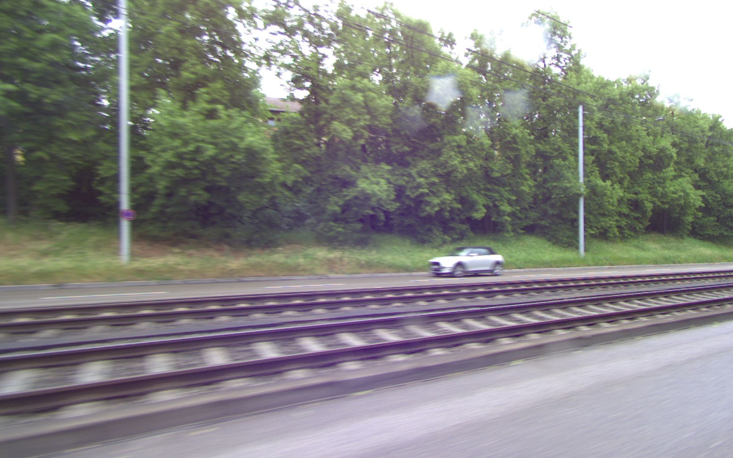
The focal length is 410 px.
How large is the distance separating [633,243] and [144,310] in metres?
39.5

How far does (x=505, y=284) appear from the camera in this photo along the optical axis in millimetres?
13384

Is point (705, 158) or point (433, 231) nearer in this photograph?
point (433, 231)

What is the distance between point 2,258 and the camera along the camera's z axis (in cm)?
1422

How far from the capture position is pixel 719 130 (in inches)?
1787

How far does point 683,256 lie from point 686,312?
35.7m

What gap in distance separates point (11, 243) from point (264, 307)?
14.0 m

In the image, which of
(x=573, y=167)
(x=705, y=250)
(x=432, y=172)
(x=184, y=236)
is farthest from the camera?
(x=705, y=250)

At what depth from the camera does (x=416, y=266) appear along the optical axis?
2129cm

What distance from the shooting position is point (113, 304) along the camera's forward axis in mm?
8554

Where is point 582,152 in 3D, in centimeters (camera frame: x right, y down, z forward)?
(1806, -612, 3366)

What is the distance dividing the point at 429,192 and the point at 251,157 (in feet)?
35.6

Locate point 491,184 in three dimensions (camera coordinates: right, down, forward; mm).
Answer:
(8824, -3015, 28659)

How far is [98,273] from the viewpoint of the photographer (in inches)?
591

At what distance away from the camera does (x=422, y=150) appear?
2594cm

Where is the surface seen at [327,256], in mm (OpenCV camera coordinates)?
(-1875, 1322, 20101)

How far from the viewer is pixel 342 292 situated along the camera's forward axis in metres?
10.9

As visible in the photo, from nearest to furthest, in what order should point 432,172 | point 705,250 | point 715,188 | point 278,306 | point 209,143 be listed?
1. point 278,306
2. point 209,143
3. point 432,172
4. point 705,250
5. point 715,188

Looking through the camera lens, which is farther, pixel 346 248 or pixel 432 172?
pixel 432 172

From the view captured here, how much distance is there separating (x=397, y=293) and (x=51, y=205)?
15.7 meters

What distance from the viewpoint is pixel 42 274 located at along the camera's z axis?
46.9 feet

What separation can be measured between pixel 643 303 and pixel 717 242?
47.8 meters

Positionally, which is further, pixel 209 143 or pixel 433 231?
pixel 433 231
